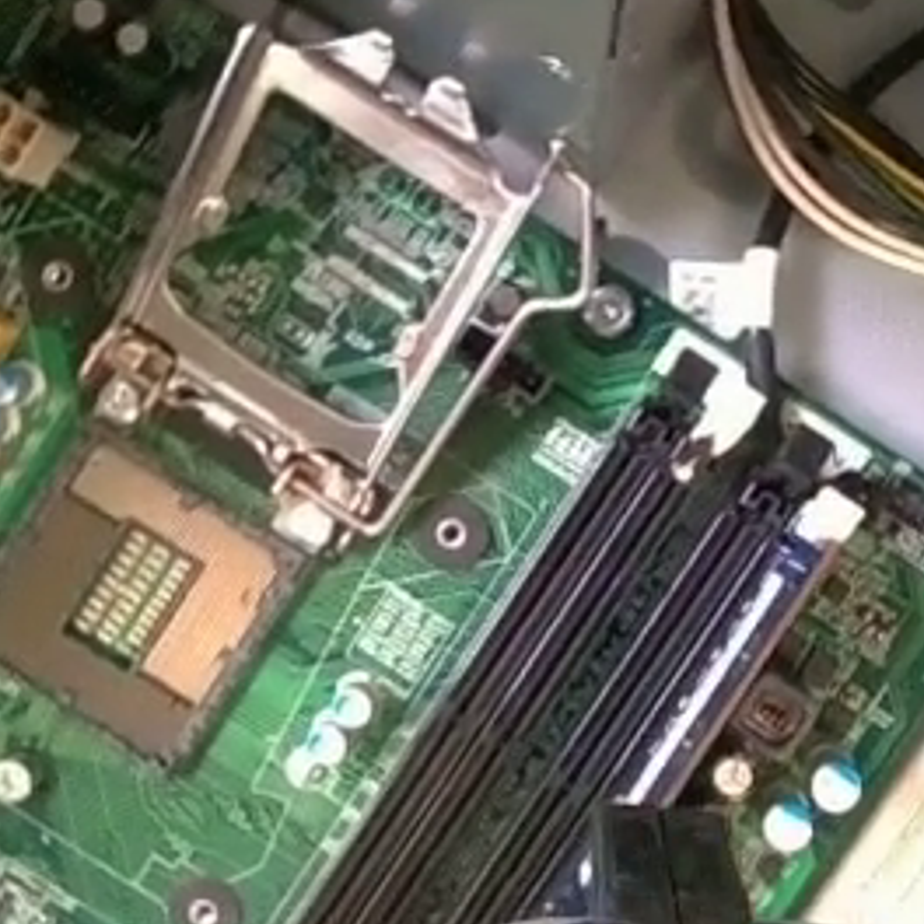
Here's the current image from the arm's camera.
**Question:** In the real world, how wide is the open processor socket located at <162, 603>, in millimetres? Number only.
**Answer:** 41

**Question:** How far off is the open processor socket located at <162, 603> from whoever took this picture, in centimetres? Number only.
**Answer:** 22.3

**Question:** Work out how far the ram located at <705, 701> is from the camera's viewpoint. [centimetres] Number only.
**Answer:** 21.0

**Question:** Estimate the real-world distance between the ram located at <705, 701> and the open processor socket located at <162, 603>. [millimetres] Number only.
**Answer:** 88

